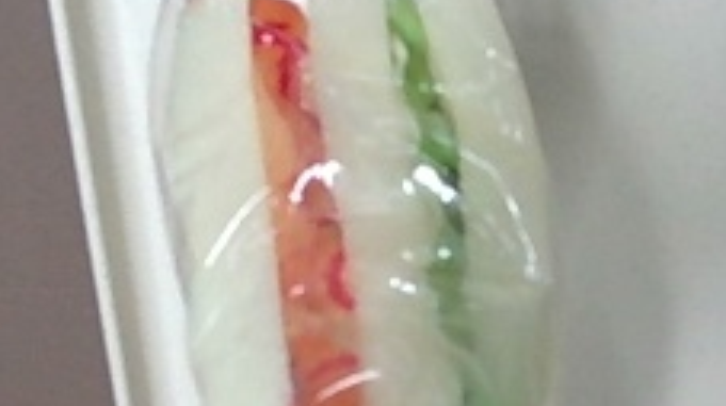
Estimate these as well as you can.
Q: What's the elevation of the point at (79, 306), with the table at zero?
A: 0.0cm
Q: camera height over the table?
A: 26.7cm
